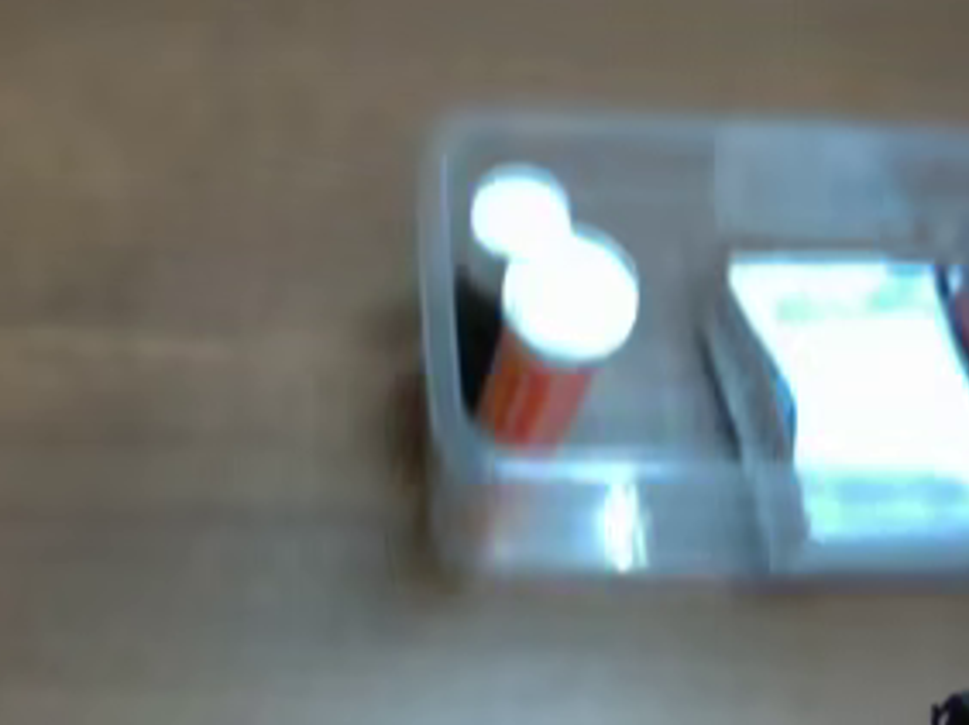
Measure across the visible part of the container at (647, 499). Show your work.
Real size: about 15.0 cm
Opposite edges: (945, 574), (957, 131)
Apparent size = sqrt((957 - 945)^2 + (574 - 131)^2) = 443 px
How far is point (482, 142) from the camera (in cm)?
36.1
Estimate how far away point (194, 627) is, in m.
0.366
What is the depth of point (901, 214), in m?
0.409
